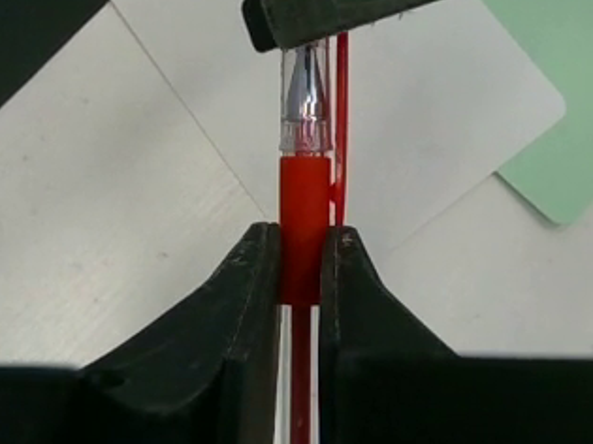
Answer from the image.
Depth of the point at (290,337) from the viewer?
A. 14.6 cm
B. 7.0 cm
A
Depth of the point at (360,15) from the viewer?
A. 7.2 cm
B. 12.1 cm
B
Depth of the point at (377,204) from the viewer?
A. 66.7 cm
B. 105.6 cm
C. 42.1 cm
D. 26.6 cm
C
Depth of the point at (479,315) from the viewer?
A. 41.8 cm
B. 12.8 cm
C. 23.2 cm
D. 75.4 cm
A
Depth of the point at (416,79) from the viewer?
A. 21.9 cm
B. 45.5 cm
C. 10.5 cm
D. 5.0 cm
B
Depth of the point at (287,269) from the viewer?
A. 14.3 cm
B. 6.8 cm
A
